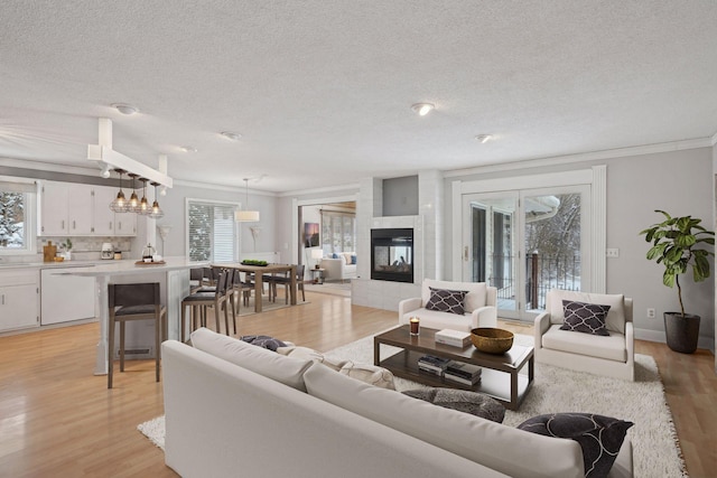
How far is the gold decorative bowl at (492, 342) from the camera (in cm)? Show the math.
Edge pixels: (470, 338), (513, 342)
Physical size: about 35.3 cm
Apparent size = sqrt((513 - 470)^2 + (342 - 338)^2) = 43 px
Focal length: about 360 px
Distance = focal length * physical size / apparent size = 360 * 35.3 / 43 = 295.5 cm
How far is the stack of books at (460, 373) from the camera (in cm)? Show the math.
Edge pixels: (444, 370), (480, 380)
Physical size: about 31.7 cm
Apparent size = sqrt((480 - 444)^2 + (380 - 370)^2) = 37 px
Distance = focal length * physical size / apparent size = 360 * 31.7 / 37 = 308.4 cm
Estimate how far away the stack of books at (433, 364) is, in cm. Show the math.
Edge pixels: (417, 362), (447, 367)
Physical size: about 26.6 cm
Apparent size = sqrt((447 - 417)^2 + (367 - 362)^2) = 30 px
Distance = focal length * physical size / apparent size = 360 * 26.6 / 30 = 319.2 cm
